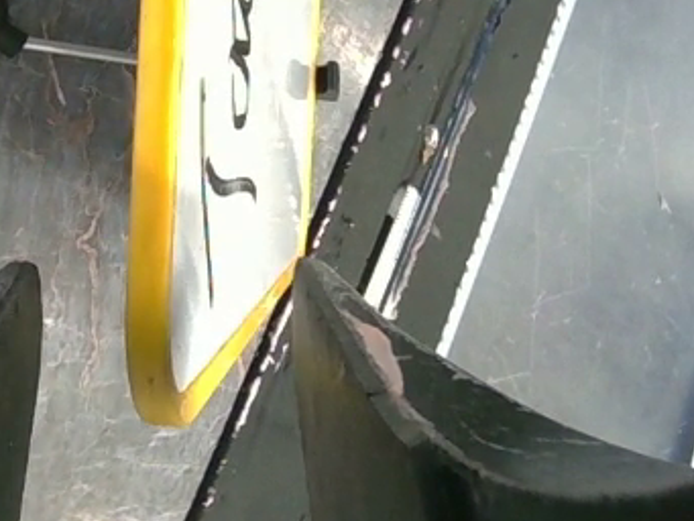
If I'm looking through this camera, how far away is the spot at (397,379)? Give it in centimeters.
9.9 centimeters
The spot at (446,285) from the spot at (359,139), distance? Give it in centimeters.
10.9 centimeters
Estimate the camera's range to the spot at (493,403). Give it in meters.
0.096 meters
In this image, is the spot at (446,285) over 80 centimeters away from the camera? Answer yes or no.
no
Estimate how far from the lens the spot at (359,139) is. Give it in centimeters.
45.9 centimeters
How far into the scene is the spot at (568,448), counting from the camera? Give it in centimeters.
8.2 centimeters
